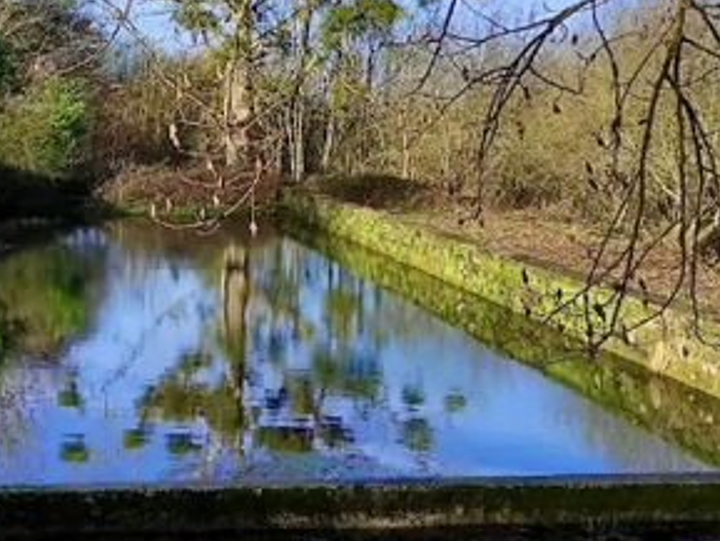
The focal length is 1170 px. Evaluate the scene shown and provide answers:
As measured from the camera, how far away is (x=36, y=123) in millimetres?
24517

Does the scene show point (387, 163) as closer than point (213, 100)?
No

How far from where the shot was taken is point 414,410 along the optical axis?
9.72 meters

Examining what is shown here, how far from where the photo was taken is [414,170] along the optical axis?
2487 cm

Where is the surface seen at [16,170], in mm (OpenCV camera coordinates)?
(-7468, -2173, 24903)

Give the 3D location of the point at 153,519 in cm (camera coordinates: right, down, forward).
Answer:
(-109, 131, 606)

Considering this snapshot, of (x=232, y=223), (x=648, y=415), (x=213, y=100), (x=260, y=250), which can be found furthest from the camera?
(x=232, y=223)

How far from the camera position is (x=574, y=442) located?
9047 mm

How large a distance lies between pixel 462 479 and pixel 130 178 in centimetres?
2022

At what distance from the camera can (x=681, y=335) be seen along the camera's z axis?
1086 cm

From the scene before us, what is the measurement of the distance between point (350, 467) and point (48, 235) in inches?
578

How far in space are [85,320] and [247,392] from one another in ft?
12.8

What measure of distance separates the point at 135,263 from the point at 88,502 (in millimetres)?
12481

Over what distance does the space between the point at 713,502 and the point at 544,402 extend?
364cm

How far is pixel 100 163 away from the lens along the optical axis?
26.4 meters

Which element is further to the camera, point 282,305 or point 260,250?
point 260,250

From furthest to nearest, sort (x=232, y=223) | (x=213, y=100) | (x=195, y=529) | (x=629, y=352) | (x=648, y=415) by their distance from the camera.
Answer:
1. (x=232, y=223)
2. (x=629, y=352)
3. (x=648, y=415)
4. (x=195, y=529)
5. (x=213, y=100)

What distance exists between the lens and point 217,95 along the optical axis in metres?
3.96

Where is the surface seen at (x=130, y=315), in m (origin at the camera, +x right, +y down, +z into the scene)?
(-2.73, 0.53, 13.74)

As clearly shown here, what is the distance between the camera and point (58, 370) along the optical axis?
10.6m

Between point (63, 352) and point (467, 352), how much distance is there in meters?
4.14

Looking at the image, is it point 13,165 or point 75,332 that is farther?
point 13,165

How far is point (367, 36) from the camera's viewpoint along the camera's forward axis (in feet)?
67.2
